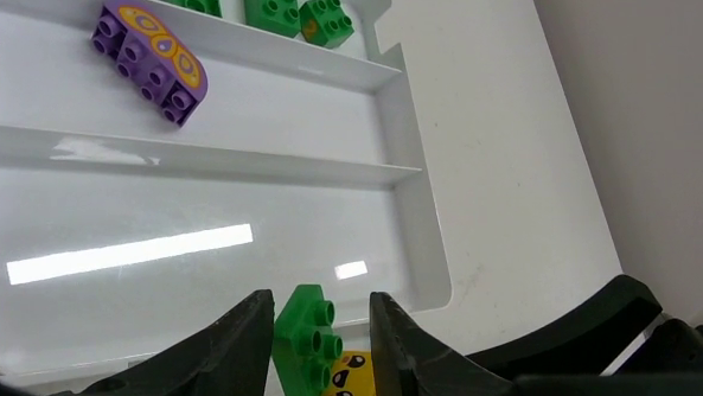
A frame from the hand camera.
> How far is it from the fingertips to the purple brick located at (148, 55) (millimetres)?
approximately 170 mm
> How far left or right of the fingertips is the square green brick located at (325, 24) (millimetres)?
left 7 mm
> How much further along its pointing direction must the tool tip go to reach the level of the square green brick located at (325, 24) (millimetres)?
approximately 254 mm
